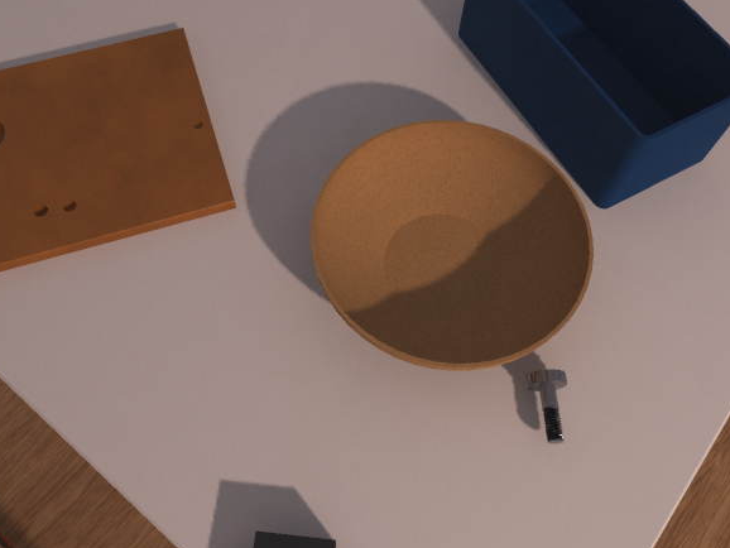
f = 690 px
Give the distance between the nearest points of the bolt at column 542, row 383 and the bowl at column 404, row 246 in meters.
0.015
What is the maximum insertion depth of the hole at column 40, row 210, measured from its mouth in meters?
0.005
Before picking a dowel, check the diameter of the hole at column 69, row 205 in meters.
0.009
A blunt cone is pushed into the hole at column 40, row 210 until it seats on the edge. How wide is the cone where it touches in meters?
0.010
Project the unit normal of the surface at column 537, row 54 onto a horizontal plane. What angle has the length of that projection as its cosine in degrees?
0
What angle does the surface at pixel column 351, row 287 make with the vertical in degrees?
55
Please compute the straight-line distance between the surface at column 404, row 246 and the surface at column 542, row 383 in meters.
0.129
